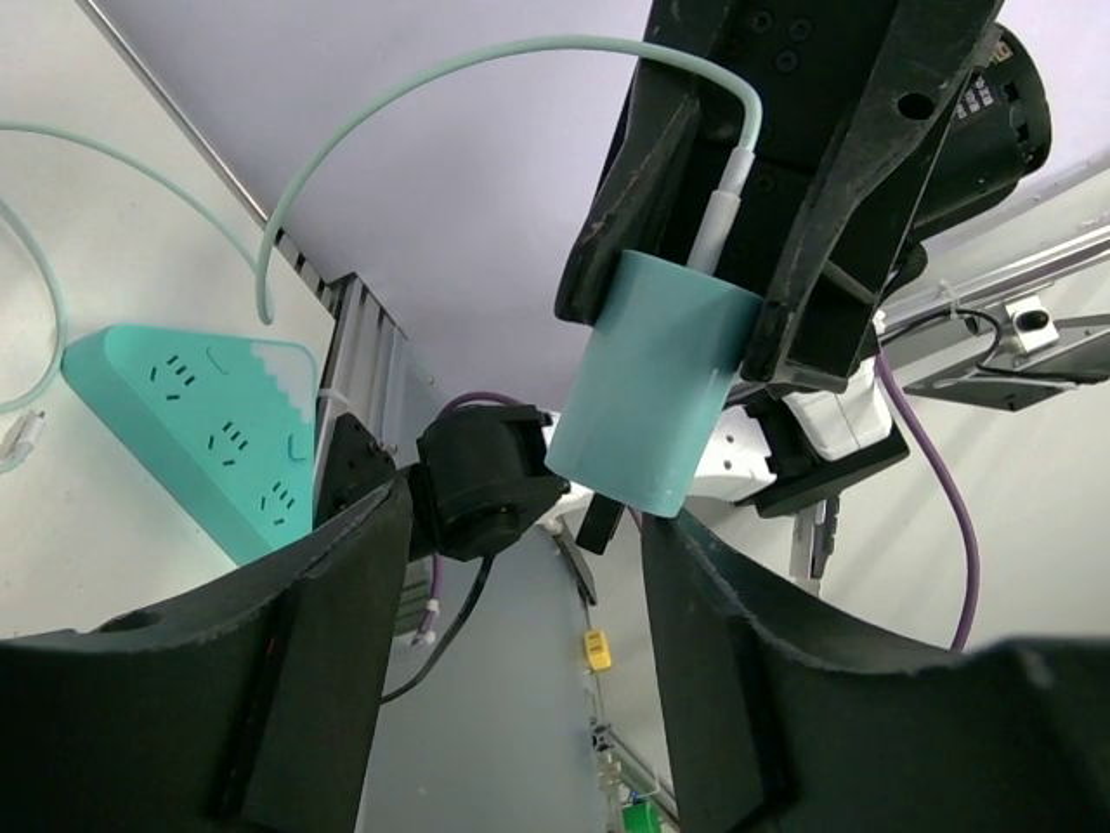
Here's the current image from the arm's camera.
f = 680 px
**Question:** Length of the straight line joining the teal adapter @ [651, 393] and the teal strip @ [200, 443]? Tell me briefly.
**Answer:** Roughly 28.6 cm.

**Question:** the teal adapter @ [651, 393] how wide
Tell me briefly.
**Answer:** Approximately 2.6 cm.

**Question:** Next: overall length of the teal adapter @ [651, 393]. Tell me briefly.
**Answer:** My estimate is 4.1 cm.

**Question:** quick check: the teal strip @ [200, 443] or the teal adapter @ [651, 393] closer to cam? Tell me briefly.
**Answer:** The teal adapter, I think.

